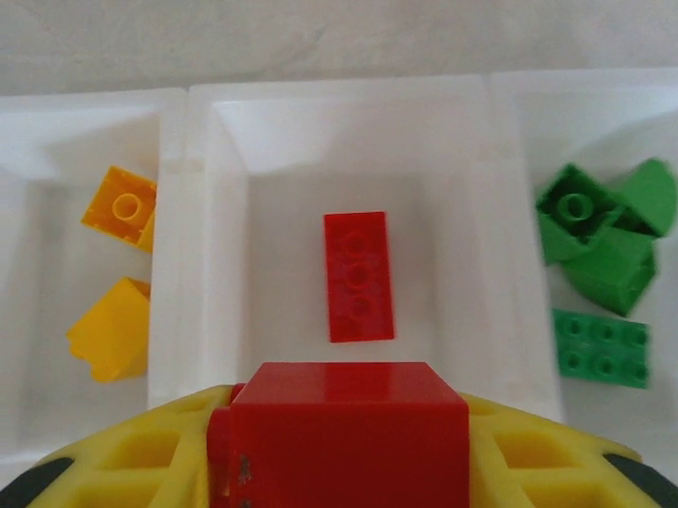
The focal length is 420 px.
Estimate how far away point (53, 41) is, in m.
0.262
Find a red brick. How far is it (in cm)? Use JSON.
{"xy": [349, 424], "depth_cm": 6.4}
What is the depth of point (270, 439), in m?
0.064
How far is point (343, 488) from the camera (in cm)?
6.4
